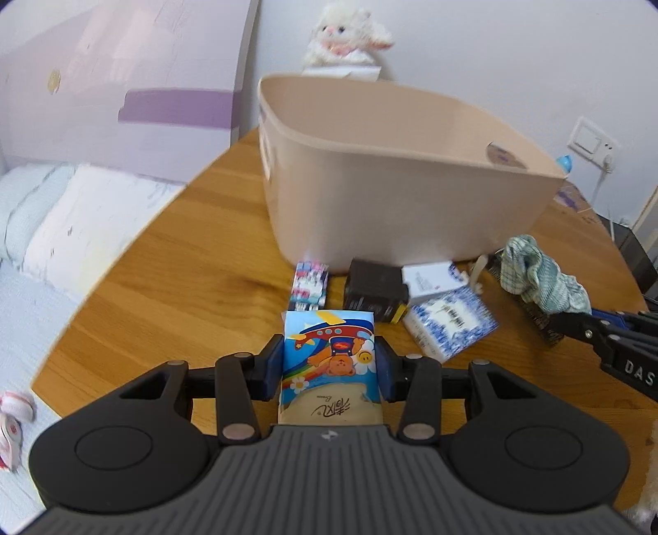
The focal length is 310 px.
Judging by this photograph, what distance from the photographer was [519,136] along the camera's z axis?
0.989 feet

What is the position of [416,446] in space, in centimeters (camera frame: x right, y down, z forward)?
(1.8, 3.8, 5.5)

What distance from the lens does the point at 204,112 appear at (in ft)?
1.978

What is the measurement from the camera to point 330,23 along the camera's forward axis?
436mm

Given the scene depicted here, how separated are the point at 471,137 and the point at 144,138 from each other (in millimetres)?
773

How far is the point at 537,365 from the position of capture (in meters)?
0.220

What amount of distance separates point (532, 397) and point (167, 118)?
0.830 meters

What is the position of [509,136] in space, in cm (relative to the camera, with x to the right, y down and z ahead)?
(22.8, -16.8, 31.5)

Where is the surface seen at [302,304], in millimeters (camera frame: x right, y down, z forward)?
(-18, 23, 202)

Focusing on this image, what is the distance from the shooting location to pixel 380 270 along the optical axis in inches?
8.80

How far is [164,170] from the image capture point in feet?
2.359

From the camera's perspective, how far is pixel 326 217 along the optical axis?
195 millimetres

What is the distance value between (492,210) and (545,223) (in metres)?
0.281

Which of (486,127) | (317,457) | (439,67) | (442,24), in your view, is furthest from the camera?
(439,67)

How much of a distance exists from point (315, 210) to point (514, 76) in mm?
646

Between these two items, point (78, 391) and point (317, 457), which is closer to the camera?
point (317, 457)

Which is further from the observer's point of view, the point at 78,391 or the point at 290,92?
the point at 290,92

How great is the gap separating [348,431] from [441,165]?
0.162 meters

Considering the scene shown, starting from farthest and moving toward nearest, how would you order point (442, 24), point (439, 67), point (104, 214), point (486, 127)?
point (104, 214), point (439, 67), point (442, 24), point (486, 127)

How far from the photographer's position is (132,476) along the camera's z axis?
0.039 meters

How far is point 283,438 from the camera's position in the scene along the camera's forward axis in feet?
0.192

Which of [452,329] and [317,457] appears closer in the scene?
[317,457]

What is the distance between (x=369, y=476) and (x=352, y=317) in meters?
0.104
